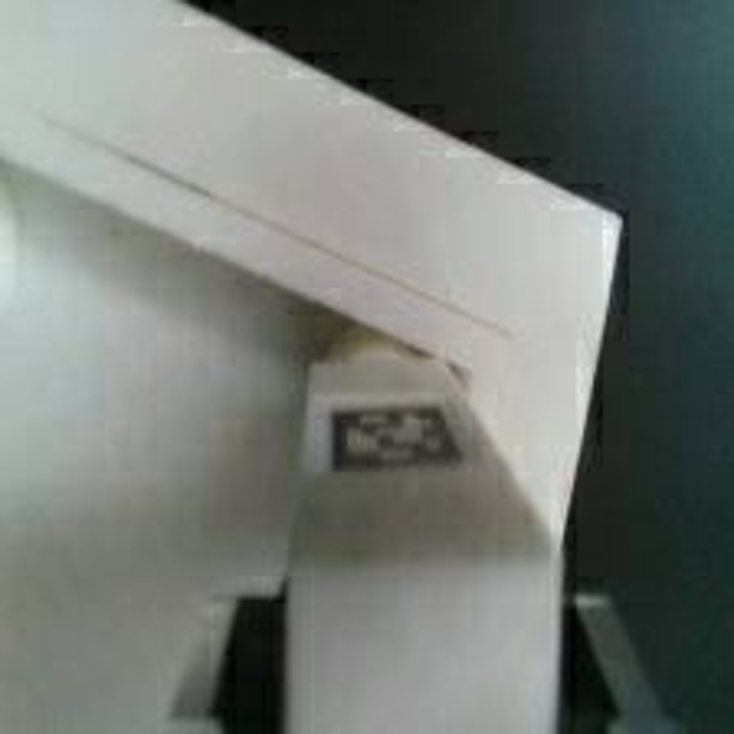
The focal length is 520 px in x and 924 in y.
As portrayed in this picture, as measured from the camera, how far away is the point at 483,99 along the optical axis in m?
0.14

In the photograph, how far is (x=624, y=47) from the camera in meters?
0.14

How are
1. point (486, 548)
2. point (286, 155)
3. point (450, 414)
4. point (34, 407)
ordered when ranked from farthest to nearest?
point (34, 407) → point (286, 155) → point (450, 414) → point (486, 548)

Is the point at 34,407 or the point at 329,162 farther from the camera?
the point at 34,407

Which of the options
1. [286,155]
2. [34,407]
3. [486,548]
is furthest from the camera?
[34,407]

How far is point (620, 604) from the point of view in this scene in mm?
159

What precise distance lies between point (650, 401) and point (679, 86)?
0.164ft

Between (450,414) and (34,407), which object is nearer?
(450,414)

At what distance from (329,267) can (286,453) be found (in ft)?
0.15

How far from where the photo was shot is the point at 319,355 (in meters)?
0.15

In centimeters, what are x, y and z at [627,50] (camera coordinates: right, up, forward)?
(6.9, 4.7, 14.1)

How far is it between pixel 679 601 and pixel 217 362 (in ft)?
0.47

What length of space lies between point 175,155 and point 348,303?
4.2cm

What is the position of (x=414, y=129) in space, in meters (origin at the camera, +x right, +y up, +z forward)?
(0.009, 0.029, 0.114)

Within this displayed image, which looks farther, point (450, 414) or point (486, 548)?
point (450, 414)

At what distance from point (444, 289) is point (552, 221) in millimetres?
26

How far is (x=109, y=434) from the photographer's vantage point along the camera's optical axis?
148 millimetres

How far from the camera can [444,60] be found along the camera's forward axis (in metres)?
0.14

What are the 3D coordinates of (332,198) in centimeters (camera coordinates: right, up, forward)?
(-0.9, 2.0, 11.5)

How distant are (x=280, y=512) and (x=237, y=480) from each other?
0.01 m

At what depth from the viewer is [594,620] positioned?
8.6 centimetres

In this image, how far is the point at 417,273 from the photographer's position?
0.12 metres

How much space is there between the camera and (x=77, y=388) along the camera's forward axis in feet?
0.48
